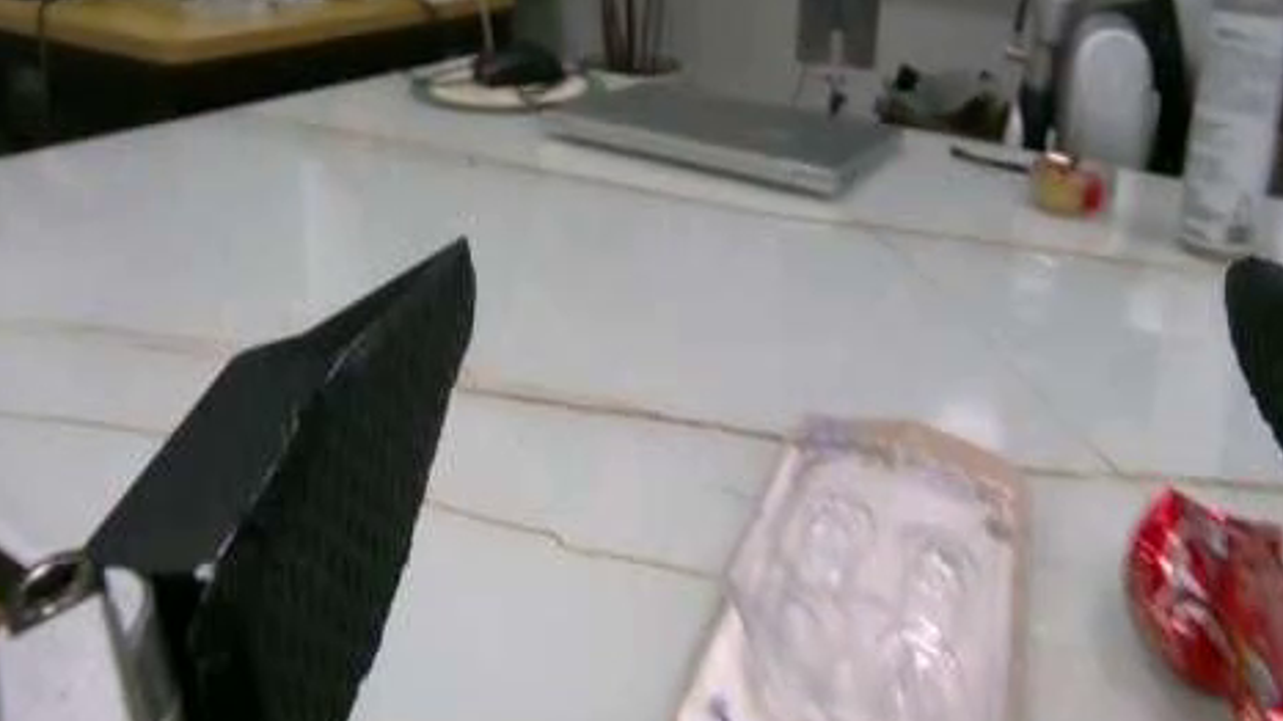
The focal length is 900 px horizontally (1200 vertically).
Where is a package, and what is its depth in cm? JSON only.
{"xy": [860, 670], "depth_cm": 30.9}
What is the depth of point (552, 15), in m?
3.19
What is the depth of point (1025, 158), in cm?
87.6
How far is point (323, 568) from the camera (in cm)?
8.1
